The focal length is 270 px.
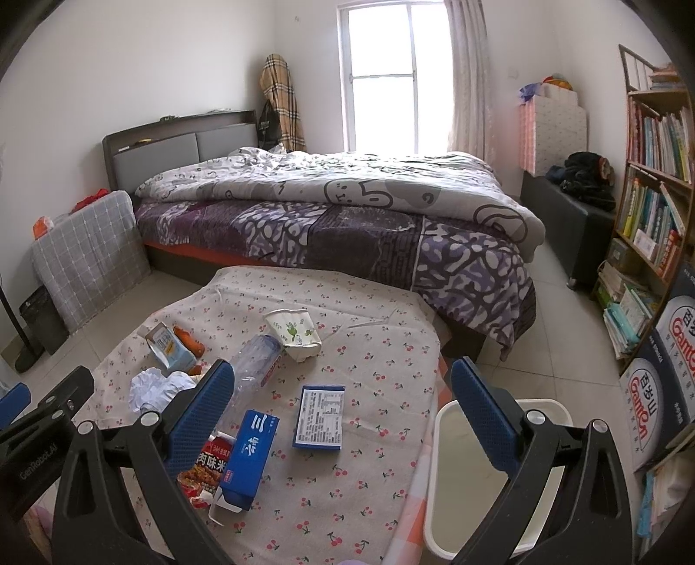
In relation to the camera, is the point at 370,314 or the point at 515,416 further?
the point at 370,314

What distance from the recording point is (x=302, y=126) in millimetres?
2553

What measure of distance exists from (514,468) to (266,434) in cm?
26.4

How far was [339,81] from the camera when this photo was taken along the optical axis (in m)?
2.14

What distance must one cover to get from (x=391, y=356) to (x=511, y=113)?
247.7 centimetres

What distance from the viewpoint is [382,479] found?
246 millimetres

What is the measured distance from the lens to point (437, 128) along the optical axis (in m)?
2.10

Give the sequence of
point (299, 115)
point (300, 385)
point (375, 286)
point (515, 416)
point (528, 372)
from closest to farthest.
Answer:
point (515, 416)
point (300, 385)
point (375, 286)
point (528, 372)
point (299, 115)

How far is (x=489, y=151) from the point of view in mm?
1870

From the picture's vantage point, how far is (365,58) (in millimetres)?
1965

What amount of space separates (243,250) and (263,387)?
531 millimetres

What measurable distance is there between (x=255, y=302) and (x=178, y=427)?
1.586 feet

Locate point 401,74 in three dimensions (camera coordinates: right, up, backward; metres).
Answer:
(0.573, 2.071, -1.941)

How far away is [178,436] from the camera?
0.202 ft

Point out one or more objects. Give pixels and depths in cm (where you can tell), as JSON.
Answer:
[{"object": "crushed paper cup", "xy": [293, 332], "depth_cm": 40.8}, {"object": "white bin", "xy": [447, 478], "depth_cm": 26.5}, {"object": "bed", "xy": [369, 226], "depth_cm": 62.8}, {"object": "bookshelf", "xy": [655, 195]}, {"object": "flat blue box", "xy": [319, 417], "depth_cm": 30.4}]

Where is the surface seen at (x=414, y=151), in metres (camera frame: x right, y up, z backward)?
(0.711, 1.342, -2.333)

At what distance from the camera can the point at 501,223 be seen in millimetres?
563

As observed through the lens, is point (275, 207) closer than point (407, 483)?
No
